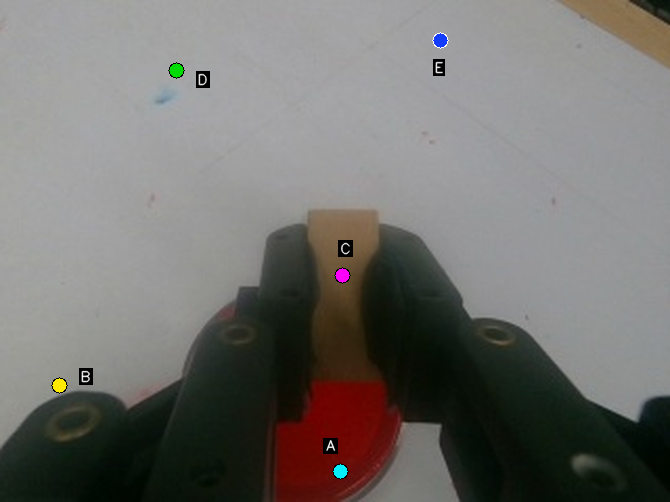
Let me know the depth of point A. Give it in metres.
Looks like 0.149 meters.

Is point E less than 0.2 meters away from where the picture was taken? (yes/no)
no

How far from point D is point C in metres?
Best guess: 0.187 meters.

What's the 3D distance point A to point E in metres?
approx 0.253 meters

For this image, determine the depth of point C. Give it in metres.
The depth is 0.097 meters.

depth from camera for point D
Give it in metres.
The camera is 0.231 meters from point D.

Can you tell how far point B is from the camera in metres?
Depth: 0.155 meters.

